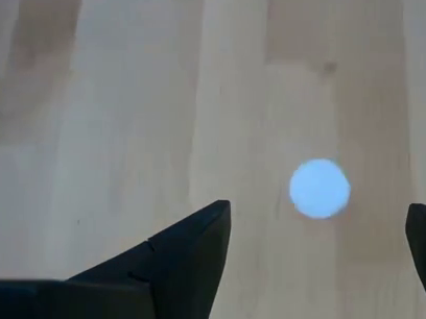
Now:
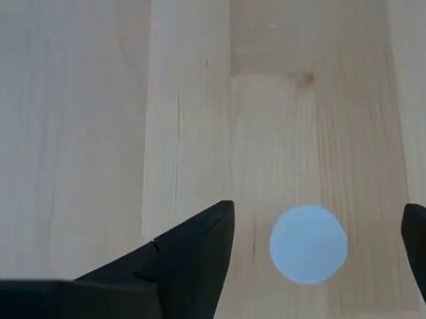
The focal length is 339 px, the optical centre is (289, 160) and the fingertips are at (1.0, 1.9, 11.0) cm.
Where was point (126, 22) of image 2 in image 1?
[184, 20]
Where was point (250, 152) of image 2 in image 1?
[278, 130]
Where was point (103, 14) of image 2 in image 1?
[167, 14]
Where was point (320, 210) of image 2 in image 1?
[329, 163]
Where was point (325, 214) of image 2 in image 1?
[333, 170]
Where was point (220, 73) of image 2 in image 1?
[257, 63]
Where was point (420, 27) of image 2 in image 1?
out of view
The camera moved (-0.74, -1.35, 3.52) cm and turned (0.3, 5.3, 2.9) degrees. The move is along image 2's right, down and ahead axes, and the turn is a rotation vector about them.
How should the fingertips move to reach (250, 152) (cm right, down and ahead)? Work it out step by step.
In image 1: (278, 130)
Lens distortion: small
Without the rotation = (278, 130) rotated by (-0.3, -5.3, -2.9) degrees = (245, 133)
Parallax in y = 133 − 152 = -19 px
Pixels from centre = 133 − 160 = -27 px
Depth = (focal length × move down − pixels from centre × move ahead) ÷ parallax = (339 × (-1.35) − (-27) × 3.52) ÷ (-19) = (-457.65 − (-95.04)) ÷ (-19) = -362.61 ÷ (-19) = 19.1 cm
Right of the camera = (x − centre x) × depth ÷ focal length = (250 − 289) × 19.1 ÷ 339 = -2.2 cm
Down from the camera = (y − centre y) × depth ÷ focal length = (152 − 160) × 19.1 ÷ 339 = -0.5 cm
Offset = (right, down, depth) − fingertips = (-2.2, -0.5, 19.1) − (1.0, 1.9, 11.0) = (-3.2, -2.4, 8.1) cm
If I closed now, would that point be between the fingertips? no
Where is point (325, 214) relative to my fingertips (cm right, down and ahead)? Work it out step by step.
In image 1: (333, 170)
Lens distortion: small
Without the rotation = (333, 170) rotated by (-0.3, -5.3, -2.9) degrees = (302, 170)
Parallax in y = 170 − 214 = -44 px
Pixels from centre = 170 − 160 = 10 px
Depth = (focal length × move down − pixels from centre × move ahead) ÷ parallax = (339 × (-1.35) − 10 × 3.52) ÷ (-44) = (-457.65 − 35.2) ÷ (-44) = -492.85 ÷ (-44) = 11.2 cm
Right of the camera = (x − centre x) × depth ÷ focal length = (325 − 289) × 11.2 ÷ 339 = 1.2 cm
Down from the camera = (y − centre y) × depth ÷ focal length = (214 − 160) × 11.2 ÷ 339 = 1.8 cm
Offset = (right, down, depth) − fingertips = (1.2, 1.8, 11.2) − (1.0, 1.9, 11.0) = (0.2, -0.1, 0.2) cm
If I closed now, would that point be between the fingertips? yes
